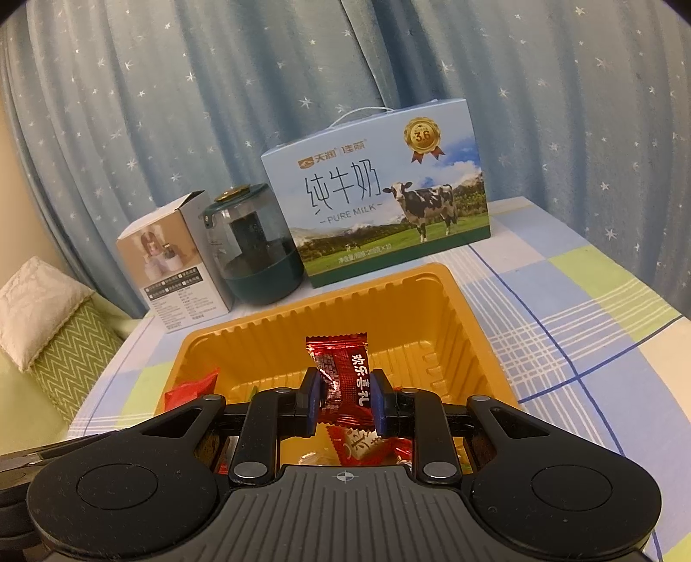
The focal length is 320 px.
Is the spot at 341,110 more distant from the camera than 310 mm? Yes.
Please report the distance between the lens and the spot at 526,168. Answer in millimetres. Maybe 533 mm.
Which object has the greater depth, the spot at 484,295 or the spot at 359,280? The spot at 359,280 is deeper.
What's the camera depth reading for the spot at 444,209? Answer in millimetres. The camera is 416 mm from the spot at 444,209.
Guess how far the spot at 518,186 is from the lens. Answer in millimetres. Looks like 559 mm.
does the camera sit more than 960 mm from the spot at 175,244 No.
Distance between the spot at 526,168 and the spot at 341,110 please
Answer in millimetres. Roughly 375 mm.
